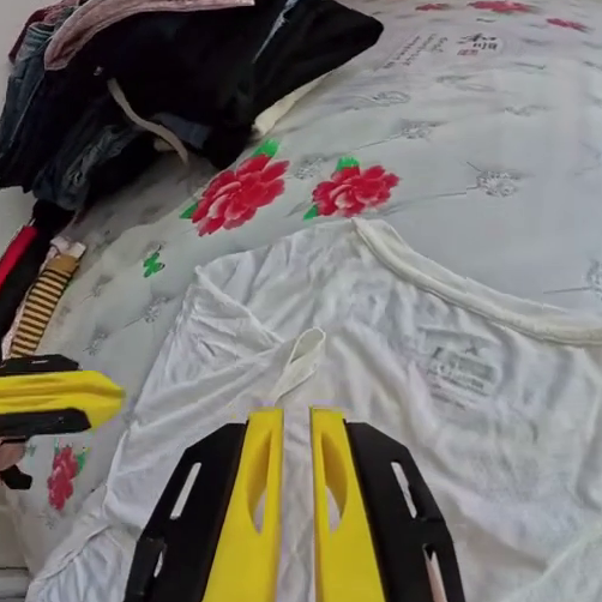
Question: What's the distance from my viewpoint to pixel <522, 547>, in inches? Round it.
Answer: Approximately 5 in.

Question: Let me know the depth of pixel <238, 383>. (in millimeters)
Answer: It's 262 mm away.

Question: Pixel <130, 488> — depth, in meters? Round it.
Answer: Its depth is about 0.25 m.

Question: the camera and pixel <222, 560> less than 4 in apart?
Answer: Yes

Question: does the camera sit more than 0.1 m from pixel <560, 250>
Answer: Yes

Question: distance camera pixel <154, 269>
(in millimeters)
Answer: Looks like 456 mm.

